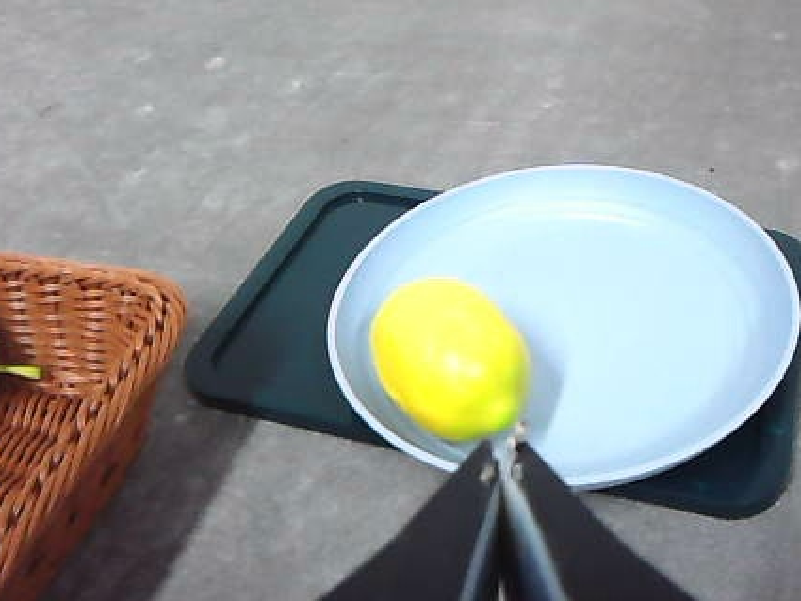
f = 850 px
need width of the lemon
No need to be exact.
7 centimetres
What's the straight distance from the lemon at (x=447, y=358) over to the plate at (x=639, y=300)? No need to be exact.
12 centimetres
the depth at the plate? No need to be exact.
39 centimetres
